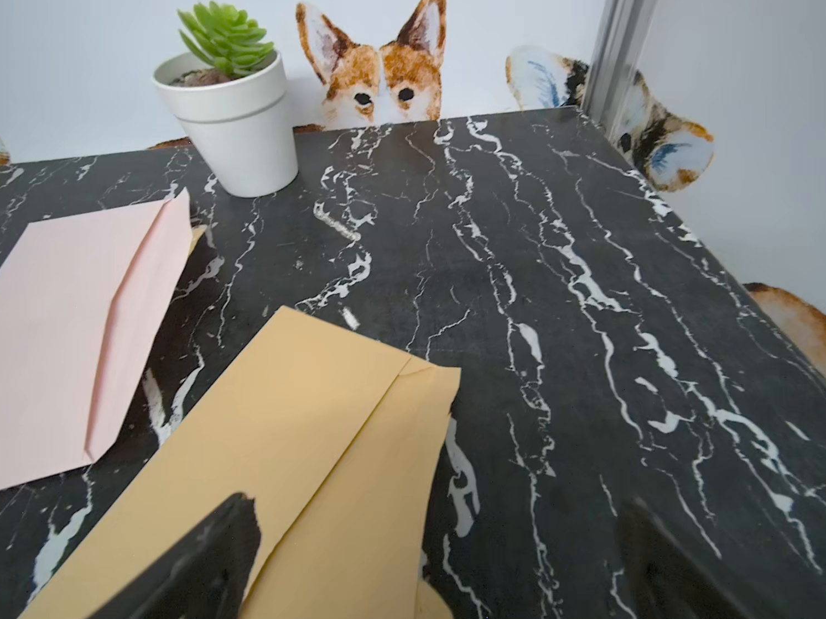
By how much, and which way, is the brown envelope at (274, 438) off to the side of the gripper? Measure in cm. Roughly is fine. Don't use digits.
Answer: left by eight centimetres
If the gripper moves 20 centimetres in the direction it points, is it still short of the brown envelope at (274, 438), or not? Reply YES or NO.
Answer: NO
